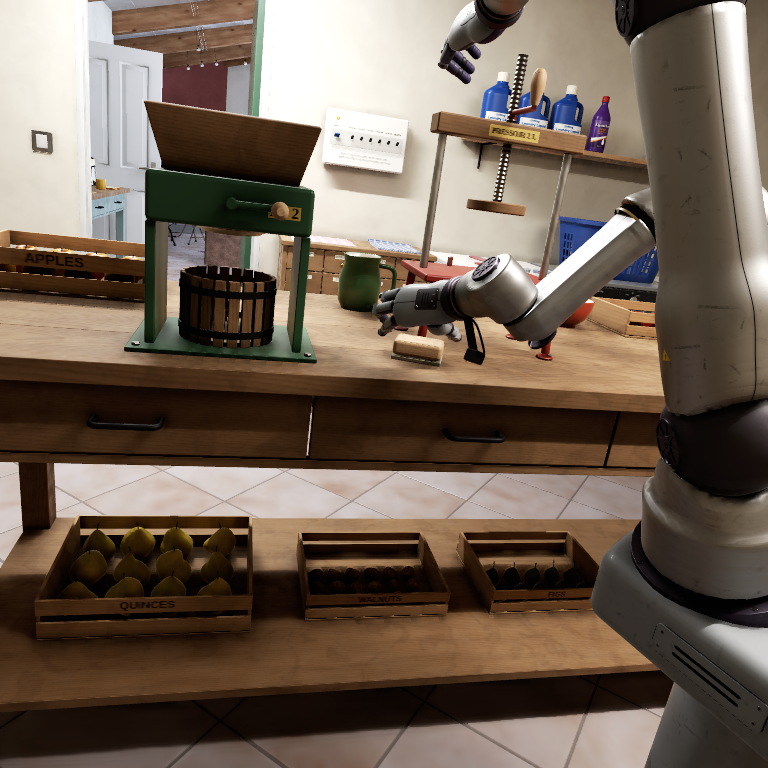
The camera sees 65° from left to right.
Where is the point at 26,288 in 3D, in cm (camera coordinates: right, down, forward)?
(-70.9, -18.9, 120.0)

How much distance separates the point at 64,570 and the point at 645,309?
1682 millimetres

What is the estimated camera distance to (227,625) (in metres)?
1.30

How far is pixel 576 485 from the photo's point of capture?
2709 millimetres

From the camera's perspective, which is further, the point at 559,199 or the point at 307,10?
the point at 307,10

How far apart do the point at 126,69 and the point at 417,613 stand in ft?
18.20

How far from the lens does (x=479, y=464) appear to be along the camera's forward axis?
1116 millimetres

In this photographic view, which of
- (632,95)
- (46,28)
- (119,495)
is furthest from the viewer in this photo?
(632,95)

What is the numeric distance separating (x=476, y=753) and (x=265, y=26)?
2978 mm

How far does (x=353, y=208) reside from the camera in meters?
3.14

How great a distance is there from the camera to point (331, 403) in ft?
3.31

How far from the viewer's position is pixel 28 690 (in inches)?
43.63

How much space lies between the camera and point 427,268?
3.951ft

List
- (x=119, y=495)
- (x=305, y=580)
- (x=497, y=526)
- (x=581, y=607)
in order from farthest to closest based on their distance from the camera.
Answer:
(x=119, y=495), (x=497, y=526), (x=581, y=607), (x=305, y=580)

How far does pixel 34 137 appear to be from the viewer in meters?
2.74

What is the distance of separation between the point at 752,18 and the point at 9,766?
432.8 cm

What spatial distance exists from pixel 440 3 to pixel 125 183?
373.7 cm

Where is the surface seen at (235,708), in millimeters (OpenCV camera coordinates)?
(-335, 733, 1368)

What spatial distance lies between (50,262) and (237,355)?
512 mm

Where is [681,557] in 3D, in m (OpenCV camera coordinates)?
(0.279, 0.163, 0.568)

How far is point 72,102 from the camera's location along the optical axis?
2.73 m

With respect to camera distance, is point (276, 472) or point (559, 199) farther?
point (276, 472)
